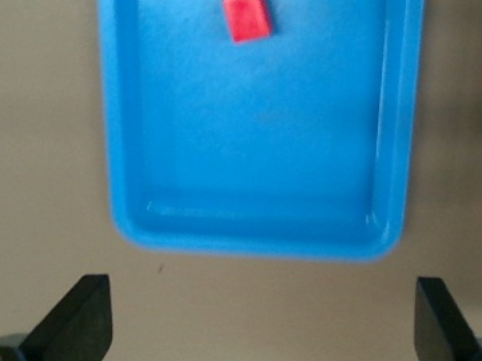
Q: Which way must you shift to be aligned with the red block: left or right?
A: left
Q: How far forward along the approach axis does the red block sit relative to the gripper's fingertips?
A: approx. 10.4 inches
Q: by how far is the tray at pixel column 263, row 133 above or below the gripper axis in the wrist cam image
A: 0.6 inches up
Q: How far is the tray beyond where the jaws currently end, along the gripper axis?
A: approx. 12.2 inches
